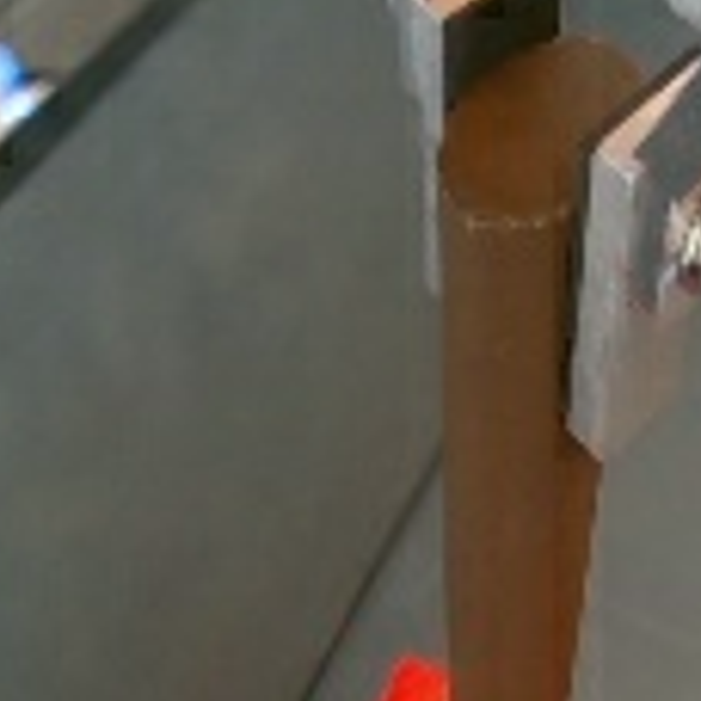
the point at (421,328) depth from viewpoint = 21 inches
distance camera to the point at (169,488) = 17 inches
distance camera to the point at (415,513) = 20 inches
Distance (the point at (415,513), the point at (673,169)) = 16 inches
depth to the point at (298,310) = 19 inches
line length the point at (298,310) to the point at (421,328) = 3 inches
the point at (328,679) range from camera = 18 inches
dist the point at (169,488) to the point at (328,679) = 4 inches
